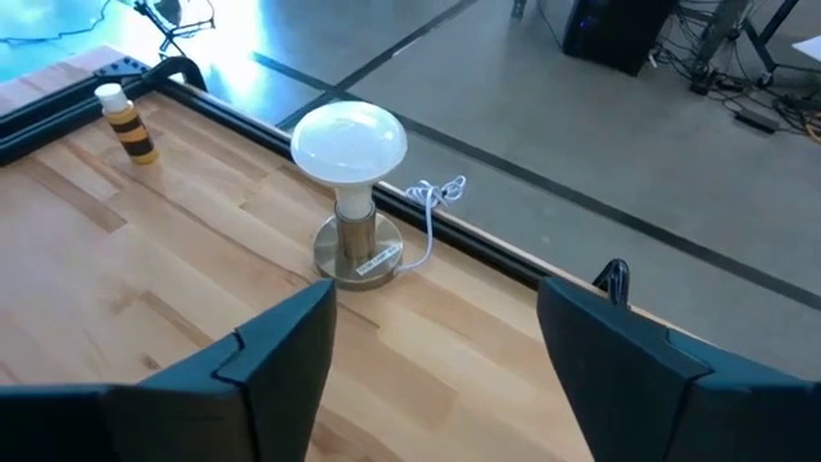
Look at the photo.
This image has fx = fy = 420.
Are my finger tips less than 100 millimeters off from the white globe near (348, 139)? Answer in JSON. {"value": false}
